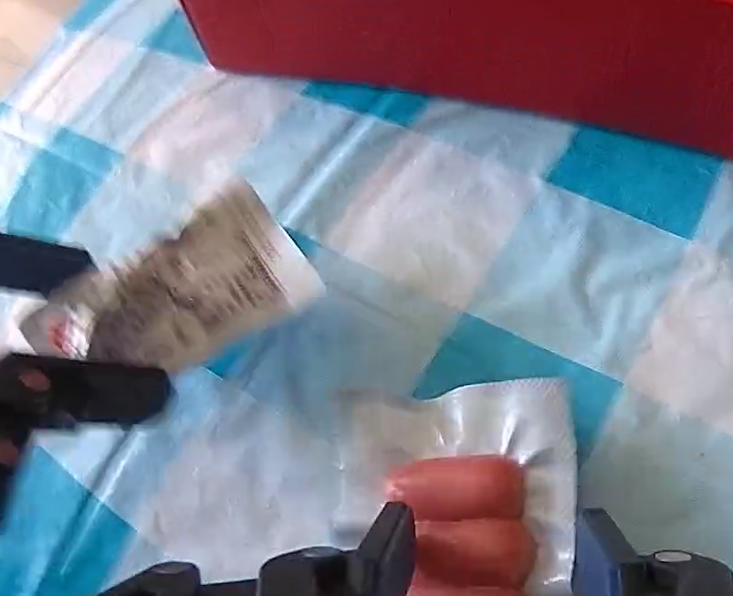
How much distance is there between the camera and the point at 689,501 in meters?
0.165

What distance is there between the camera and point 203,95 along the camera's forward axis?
0.286 metres

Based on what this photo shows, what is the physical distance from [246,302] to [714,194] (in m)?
0.156

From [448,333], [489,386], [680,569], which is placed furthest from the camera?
[448,333]

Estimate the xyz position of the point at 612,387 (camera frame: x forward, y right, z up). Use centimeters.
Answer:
(18.6, 7.1, -2.5)

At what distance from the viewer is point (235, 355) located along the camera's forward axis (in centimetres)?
22.0

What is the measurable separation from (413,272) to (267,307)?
52mm

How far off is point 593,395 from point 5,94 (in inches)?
13.41

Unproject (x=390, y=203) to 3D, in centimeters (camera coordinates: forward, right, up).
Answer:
(23.5, 0.8, 3.3)

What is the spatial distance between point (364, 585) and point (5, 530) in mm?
179

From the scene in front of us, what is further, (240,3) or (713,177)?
(240,3)

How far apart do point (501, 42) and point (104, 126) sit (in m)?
0.183

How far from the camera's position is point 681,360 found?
0.184 metres

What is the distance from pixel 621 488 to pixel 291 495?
0.095 meters

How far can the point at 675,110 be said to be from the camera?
206 millimetres

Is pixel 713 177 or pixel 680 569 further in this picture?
pixel 713 177

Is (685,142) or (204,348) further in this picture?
(685,142)

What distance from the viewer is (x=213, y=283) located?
19.5cm

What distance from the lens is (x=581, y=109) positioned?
8.89 inches

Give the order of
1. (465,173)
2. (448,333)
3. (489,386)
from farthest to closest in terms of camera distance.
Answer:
1. (465,173)
2. (448,333)
3. (489,386)

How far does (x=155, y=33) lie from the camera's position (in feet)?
1.053

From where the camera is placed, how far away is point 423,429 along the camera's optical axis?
18.4 cm

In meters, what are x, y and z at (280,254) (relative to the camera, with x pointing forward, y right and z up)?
(0.199, -0.025, 0.013)
